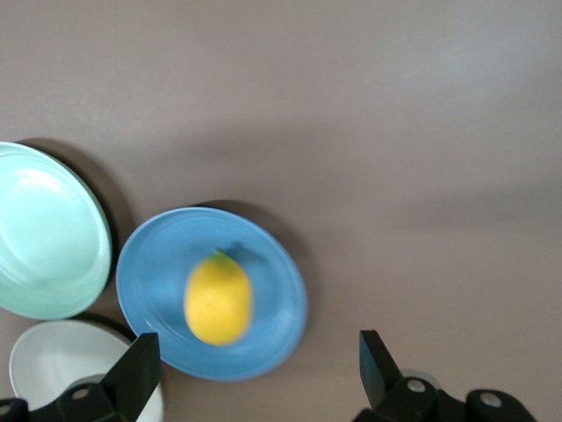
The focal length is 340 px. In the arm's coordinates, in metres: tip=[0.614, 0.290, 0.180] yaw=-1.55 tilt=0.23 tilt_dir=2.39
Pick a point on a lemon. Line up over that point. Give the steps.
Lemon: at (217, 299)
Going straight down, the gripper lands at: (299, 222)
Offset right in the image ≈ -0.071 m
Offset up in the image ≈ -0.062 m
Image right, in the arm's axes = (cos(yaw), sin(yaw)) = (cos(-1.55), sin(-1.55)) = (0.021, -1.000)
Image up, in the arm's axes = (-sin(yaw), cos(yaw)) = (1.000, 0.021)
Move = offset right × image right + offset up × image up = -0.071 × (0.021, -1.000) + (-0.062) × (1.000, 0.021) = (-0.063, 0.070) m
Target = tip + move = (0.614, 0.290) + (-0.063, 0.070) = (0.551, 0.360) m
Length of the move = √((-0.063)² + 0.070²) = 0.094 m
Already lined up (within 0.02 m)? 0.094 ≥ 0.02, so no
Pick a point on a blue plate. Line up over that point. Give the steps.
Blue plate: at (162, 251)
Going straight down, the gripper lands at: (299, 222)
Offset right in the image ≈ -0.145 m
Offset up in the image ≈ -0.035 m
Image right, in the arm's axes = (cos(yaw), sin(yaw)) = (cos(-1.55), sin(-1.55)) = (0.021, -1.000)
Image up, in the arm's axes = (-sin(yaw), cos(yaw)) = (1.000, 0.021)
Move = offset right × image right + offset up × image up = -0.145 × (0.021, -1.000) + (-0.035) × (1.000, 0.021) = (-0.038, 0.144) m
Target = tip + move = (0.614, 0.290) + (-0.038, 0.144) = (0.576, 0.434) m
Length of the move = √((-0.038)² + 0.144²) = 0.149 m
Already lined up (within 0.02 m)? 0.149 ≥ 0.02, so no
